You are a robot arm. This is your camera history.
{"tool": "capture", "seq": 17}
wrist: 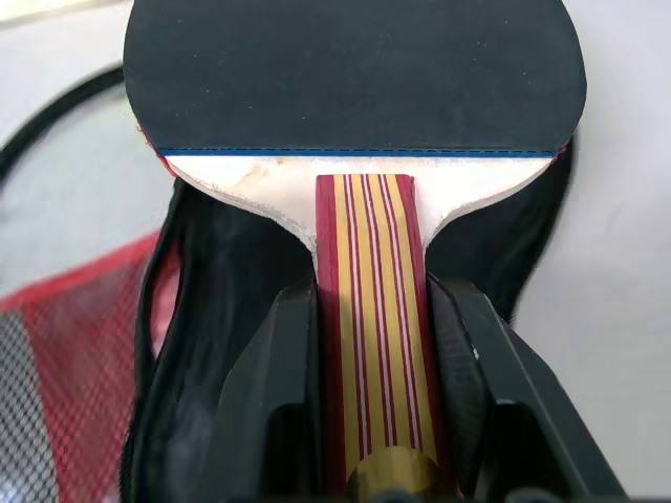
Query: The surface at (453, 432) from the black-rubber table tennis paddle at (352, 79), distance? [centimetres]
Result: My estimate is 9.6cm.
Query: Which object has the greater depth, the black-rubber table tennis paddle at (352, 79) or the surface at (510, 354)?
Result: Probably the black-rubber table tennis paddle at (352, 79).
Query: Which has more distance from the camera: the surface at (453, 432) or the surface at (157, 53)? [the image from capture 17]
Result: The surface at (157, 53) is the more distant one.
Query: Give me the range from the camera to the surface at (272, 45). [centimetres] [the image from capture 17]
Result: About 12.4cm from the camera.
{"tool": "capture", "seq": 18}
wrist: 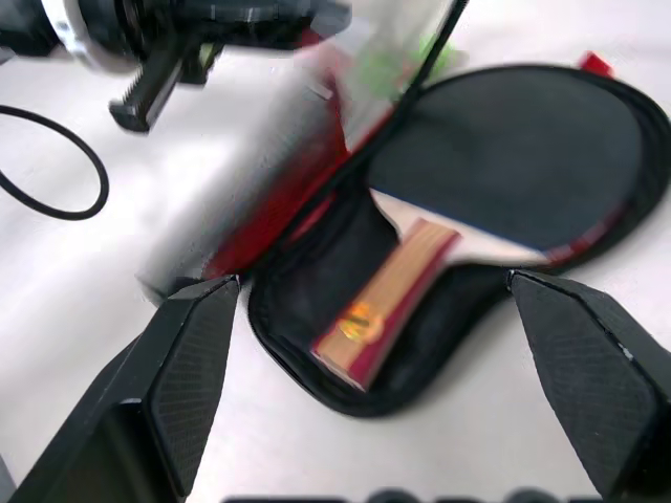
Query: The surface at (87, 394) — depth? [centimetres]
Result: Maybe 6.1cm.
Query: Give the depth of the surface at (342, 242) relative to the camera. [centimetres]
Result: Approximately 24.9cm.
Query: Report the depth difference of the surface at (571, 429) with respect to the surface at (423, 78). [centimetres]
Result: About -23.5cm.
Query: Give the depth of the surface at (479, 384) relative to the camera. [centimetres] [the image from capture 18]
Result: 19.5cm from the camera.
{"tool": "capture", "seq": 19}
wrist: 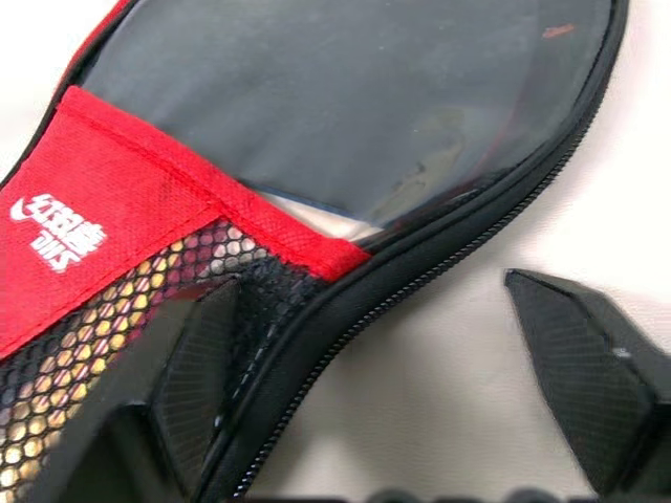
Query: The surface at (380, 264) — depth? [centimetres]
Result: Close to 10.0cm.
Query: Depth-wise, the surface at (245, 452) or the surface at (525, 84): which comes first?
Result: It looks like the surface at (245, 452) is nearer.
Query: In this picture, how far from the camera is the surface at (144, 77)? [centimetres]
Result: The surface at (144, 77) sits about 14.3cm away.
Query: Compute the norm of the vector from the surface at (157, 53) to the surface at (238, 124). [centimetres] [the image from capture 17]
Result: Approximately 3.5cm.
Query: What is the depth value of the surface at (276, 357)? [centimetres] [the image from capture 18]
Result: Approximately 22.4cm.
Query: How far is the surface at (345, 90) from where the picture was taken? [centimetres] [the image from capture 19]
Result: I'd say 11.7cm.
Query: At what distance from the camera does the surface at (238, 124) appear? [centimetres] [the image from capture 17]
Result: The camera is 11.5cm from the surface at (238, 124).
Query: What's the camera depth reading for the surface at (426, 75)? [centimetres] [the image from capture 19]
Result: Roughly 12.0cm from the viewpoint.
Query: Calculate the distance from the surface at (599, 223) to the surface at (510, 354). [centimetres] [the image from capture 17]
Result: About 14.0cm, straight-line.
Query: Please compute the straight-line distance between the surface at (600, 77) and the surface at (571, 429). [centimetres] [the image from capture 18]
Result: Approximately 28.9cm.
